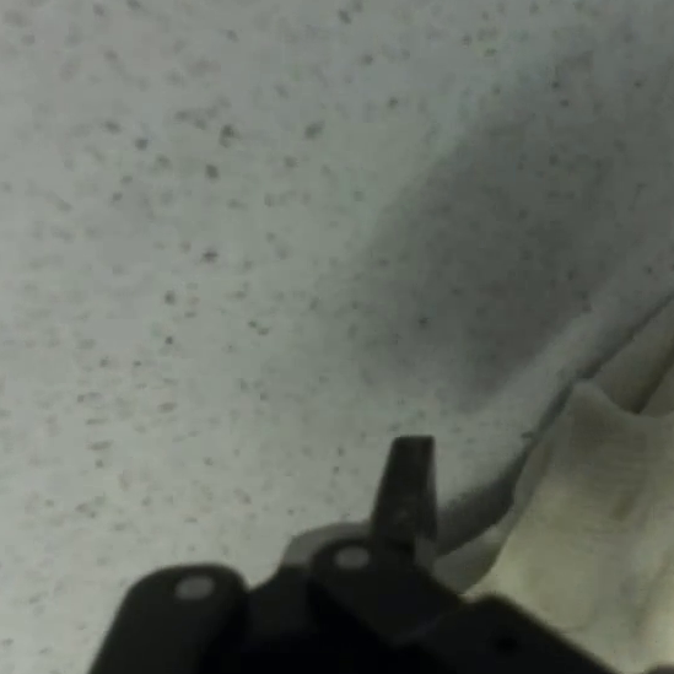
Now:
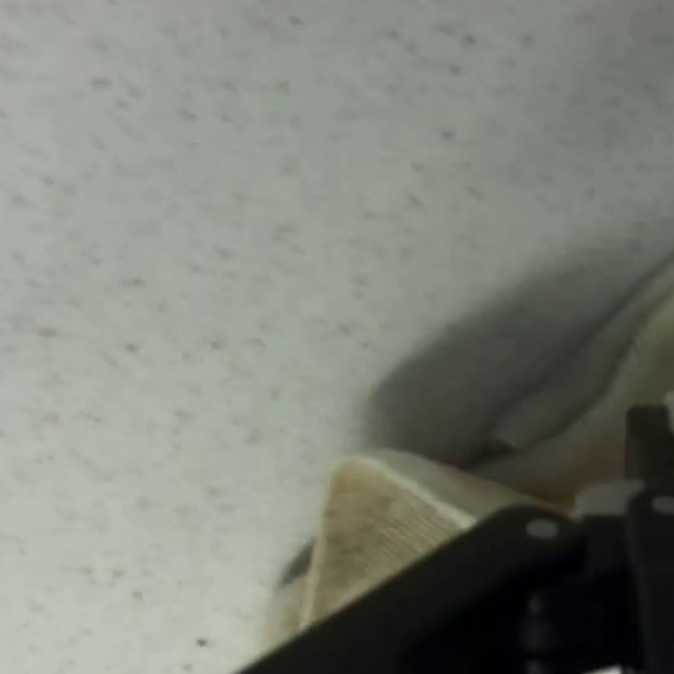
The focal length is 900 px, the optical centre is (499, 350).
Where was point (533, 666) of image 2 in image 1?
on the gripper
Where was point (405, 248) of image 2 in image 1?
[176, 405]
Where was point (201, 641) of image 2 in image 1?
out of view
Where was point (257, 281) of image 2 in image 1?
out of view
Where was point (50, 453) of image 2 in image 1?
out of view
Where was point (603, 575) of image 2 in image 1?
on the gripper
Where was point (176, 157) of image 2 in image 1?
out of view
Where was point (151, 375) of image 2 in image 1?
out of view
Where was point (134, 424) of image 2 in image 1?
out of view
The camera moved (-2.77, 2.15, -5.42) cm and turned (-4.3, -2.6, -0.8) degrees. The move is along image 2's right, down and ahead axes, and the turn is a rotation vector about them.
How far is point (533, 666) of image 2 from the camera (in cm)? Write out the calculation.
Same point in image 1: it moves with the camera, so can't triangulate
Depth ≈ 12.4 cm
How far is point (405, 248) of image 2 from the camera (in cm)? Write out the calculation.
Same point in image 1: (176, 405)
Lens distortion: small
Corrected for the turn = (176, 405) rotated by (4.3, 2.6, 0.8) degrees = (222, 333)
Parallax in x = 222 - 405 = -183 px
Pixels from centre = 222 - 499 = -277 px
Depth = (focal length · move right - pixels from centre · move ahead) / parallax = (900 · (-2.77) - (-277) · (-5.42)) / (-183) = (-2493 - 1501.34) / (-183) = -3994.34 / (-183) = 21.8 cm
